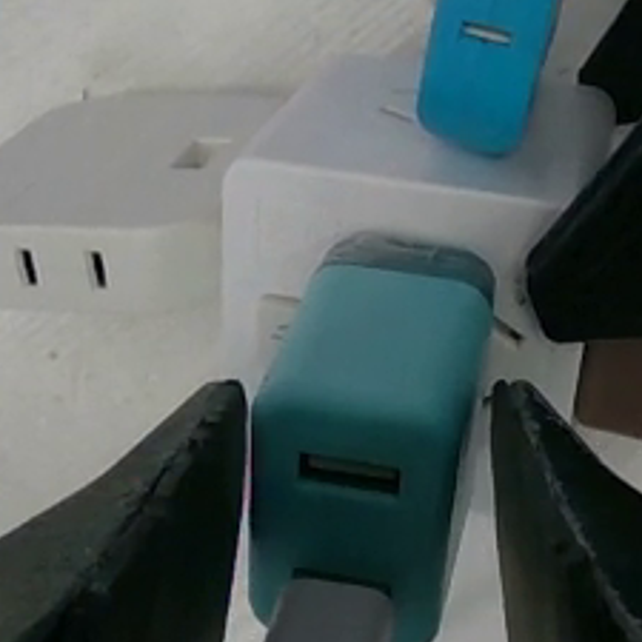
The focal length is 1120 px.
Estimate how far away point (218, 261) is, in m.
0.182
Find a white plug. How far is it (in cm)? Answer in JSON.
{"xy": [87, 215], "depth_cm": 18.5}
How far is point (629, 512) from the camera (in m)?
0.098
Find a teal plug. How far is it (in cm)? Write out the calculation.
Location: (366, 403)
Edge pixels: (253, 424), (467, 457)
Size in the image = sqrt((467 - 253)^2 + (457 - 424)^2) = 217 px
Actual size: about 2.6 cm
Distance = focal length * actual size / size in the image = 1120 * 2.6 / 217 = 13.4 cm
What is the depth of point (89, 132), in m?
0.226
